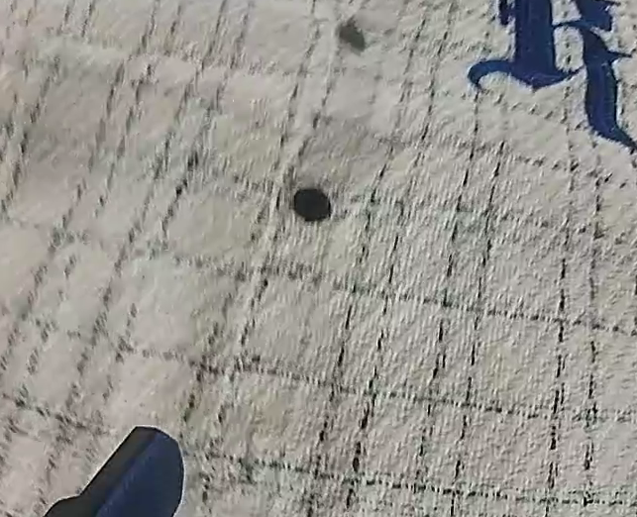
depth to the cream checked shirt at <342, 279> (inches): 7.8
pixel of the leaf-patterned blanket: Not found.
